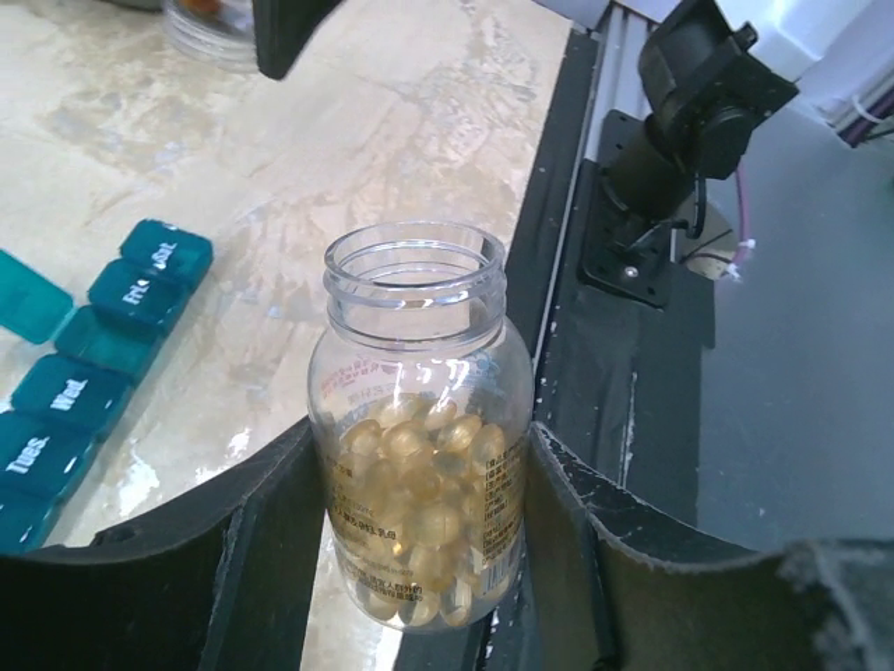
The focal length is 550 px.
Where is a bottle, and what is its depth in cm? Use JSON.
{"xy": [421, 378], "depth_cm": 10.4}
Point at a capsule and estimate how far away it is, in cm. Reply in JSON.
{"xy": [457, 434], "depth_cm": 10.8}
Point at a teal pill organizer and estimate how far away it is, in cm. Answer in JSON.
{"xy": [178, 255], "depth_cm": 28.3}
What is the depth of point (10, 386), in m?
0.252
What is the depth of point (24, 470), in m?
0.219
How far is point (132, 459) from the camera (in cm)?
25.4
